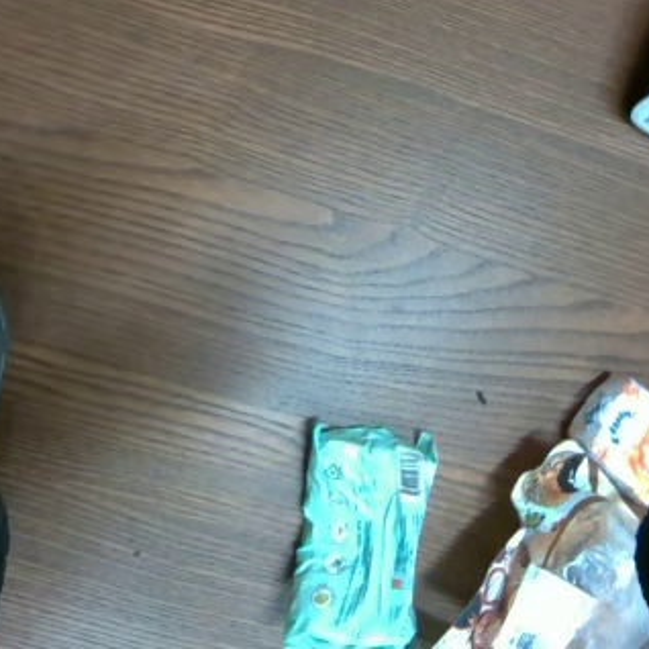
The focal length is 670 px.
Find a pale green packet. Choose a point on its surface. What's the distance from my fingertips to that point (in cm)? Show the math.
Where the fingertips would meet: pixel (308, 518), depth ≈ 9.5 cm
Pale green packet: pixel (368, 472), depth ≈ 36.8 cm
Ahead = object depth - fingertip depth = 36.8 - 9.5 = 27.3 cm
Right of the fingertips ≈ 3.0 cm
Down from the fingertips ≈ 7.1 cm
Total distance = √(ahead² + right² + down²) = √(27.3² + 3.0² + 7.1²) = 28.4 cm
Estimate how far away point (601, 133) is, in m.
0.424
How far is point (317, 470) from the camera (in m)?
0.368
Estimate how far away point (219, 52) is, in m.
0.389
